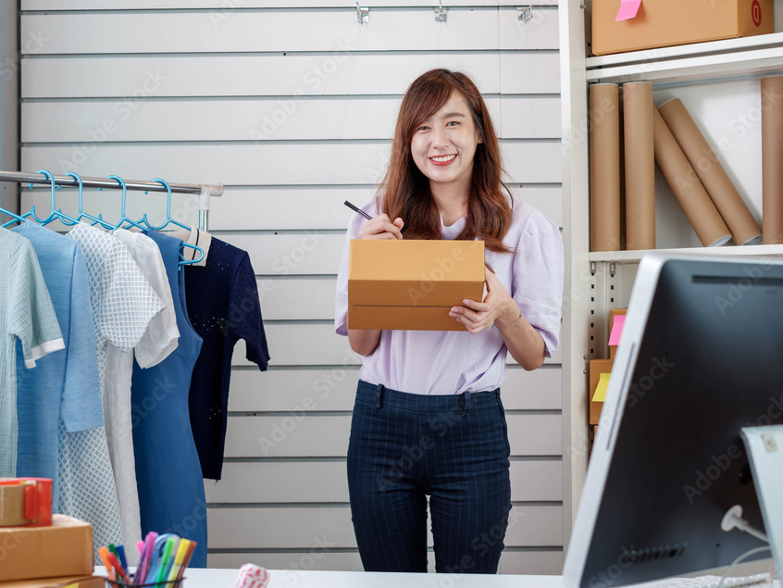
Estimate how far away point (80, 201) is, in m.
2.14
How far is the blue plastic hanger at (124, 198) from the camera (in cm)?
214.1
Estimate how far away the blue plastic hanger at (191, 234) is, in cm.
221.1
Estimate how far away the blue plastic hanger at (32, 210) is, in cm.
206.8
